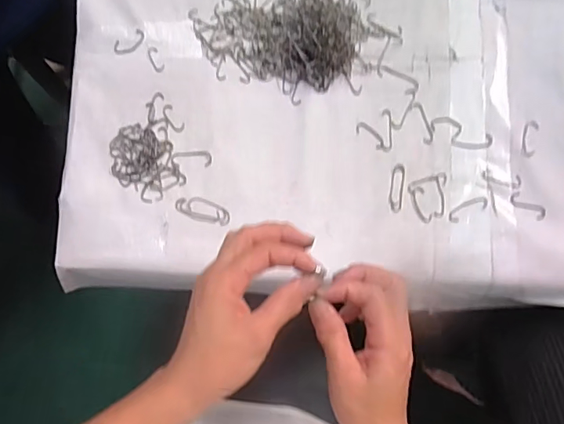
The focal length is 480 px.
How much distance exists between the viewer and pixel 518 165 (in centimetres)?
54.4

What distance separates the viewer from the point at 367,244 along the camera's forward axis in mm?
512

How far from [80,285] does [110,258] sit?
5.1 cm

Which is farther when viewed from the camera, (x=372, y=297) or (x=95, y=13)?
(x=95, y=13)

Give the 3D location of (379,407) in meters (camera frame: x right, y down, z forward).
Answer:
(0.063, 0.130, 0.327)

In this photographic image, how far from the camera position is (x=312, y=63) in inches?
20.76

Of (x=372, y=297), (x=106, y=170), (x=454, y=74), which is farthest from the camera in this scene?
(x=454, y=74)

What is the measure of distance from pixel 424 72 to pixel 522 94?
0.342ft

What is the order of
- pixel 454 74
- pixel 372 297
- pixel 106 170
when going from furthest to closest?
pixel 454 74 > pixel 106 170 > pixel 372 297

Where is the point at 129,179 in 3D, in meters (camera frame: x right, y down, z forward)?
(-0.165, -0.035, 0.500)

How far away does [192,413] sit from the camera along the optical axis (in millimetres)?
289

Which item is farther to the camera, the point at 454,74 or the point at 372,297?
the point at 454,74

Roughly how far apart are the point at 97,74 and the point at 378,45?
314mm

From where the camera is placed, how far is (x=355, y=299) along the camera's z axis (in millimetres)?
345

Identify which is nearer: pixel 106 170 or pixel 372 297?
pixel 372 297

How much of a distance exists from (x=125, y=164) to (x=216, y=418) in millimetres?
274

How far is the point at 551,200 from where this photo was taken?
1.769ft

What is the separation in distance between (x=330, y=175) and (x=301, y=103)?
86 millimetres

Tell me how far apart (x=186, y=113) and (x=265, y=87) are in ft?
0.30

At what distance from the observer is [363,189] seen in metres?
0.52

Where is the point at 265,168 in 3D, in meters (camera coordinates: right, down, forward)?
(-0.020, -0.046, 0.517)

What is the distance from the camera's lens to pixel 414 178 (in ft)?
1.74

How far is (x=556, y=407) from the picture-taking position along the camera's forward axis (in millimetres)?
571
